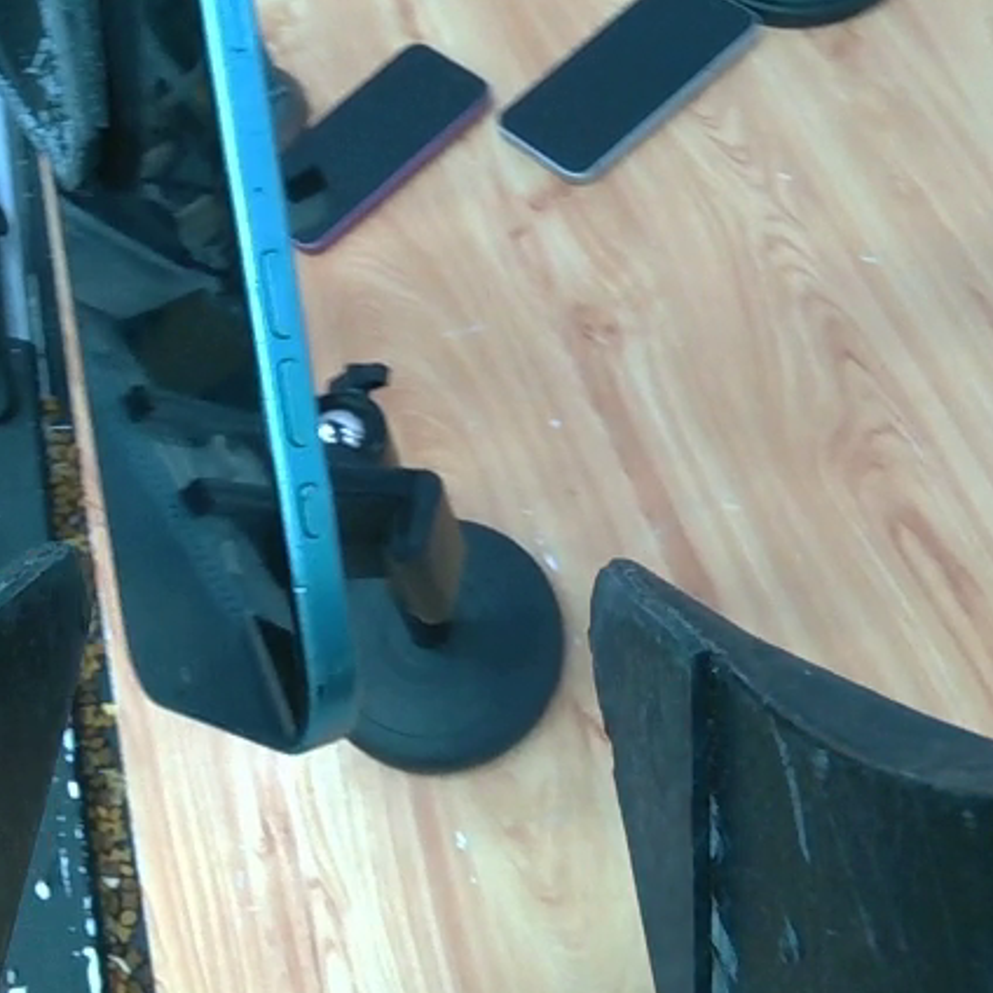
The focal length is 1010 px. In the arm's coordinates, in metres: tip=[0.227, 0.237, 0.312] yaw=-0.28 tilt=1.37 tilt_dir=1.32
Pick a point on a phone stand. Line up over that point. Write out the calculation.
Phone stand: at (422, 567)
Where the gripper would land: (334, 572)
Gap right in the image ≈ 0.004 m
Gap up in the image ≈ 0.032 m
Image right, in the arm's axes = (cos(yaw), sin(yaw)) = (cos(-0.28), sin(-0.28)) = (0.961, -0.276)
Image up, in the arm's axes = (-sin(yaw), cos(yaw)) = (0.276, 0.961)
Move = gap right * image right + gap up * image up = 0.004 * (0.961, -0.276) + 0.032 * (0.276, 0.961) = (0.013, 0.030) m
Target = tip + move = (0.227, 0.237) + (0.013, 0.030) = (0.240, 0.267) m
Distance to move = sqrt(0.013^2 + 0.030^2) = 0.033 m
Already lined up (within 0.02 m)? 0.033 >= 0.02, so no
